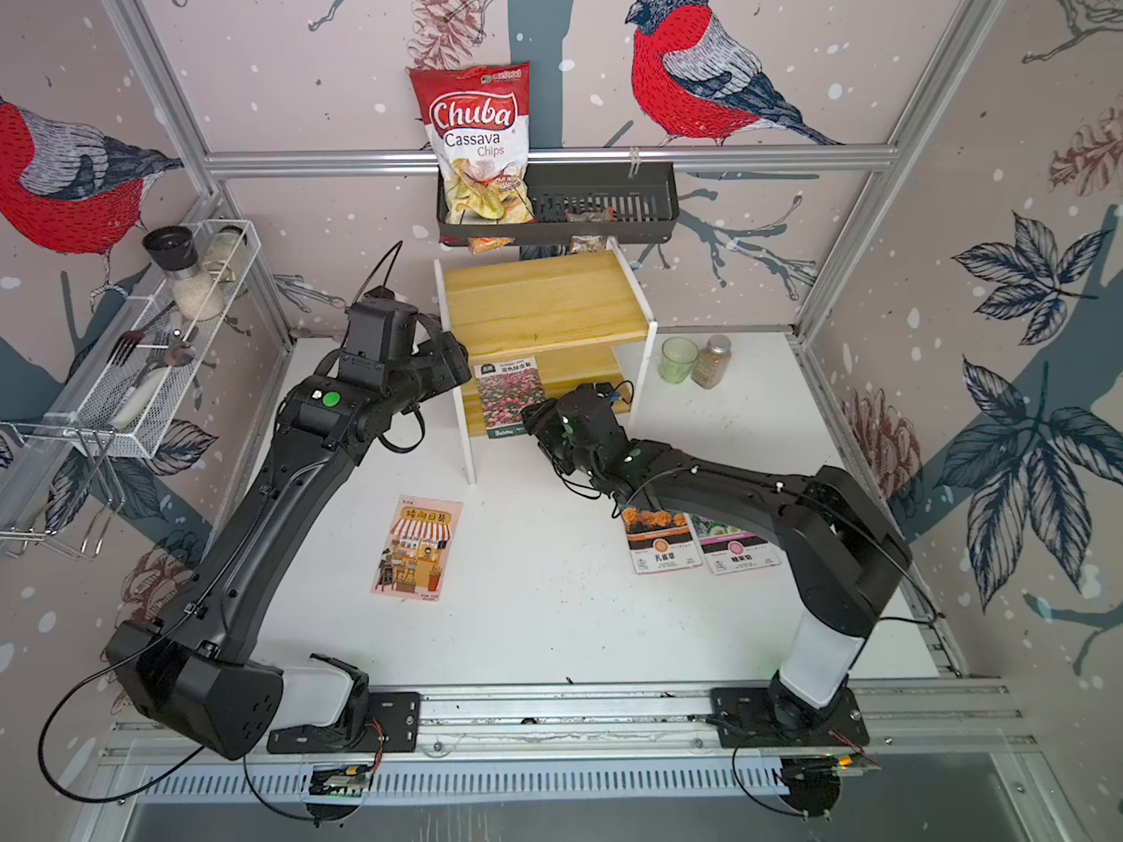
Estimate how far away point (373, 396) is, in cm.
50.5
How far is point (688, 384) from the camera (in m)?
1.141
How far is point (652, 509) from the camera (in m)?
0.652
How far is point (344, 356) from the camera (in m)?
0.539
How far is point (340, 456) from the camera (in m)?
0.471
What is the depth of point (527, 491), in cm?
97.5
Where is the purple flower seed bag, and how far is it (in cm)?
(733, 551), 90.1 cm
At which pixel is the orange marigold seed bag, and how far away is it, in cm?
(659, 540), 92.1 cm
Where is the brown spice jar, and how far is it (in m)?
(711, 364), 1.073 m
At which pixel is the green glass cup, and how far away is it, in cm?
(678, 354), 113.9 cm
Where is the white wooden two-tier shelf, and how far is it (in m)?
(588, 317), 0.792 m
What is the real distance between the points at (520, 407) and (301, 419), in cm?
45.4
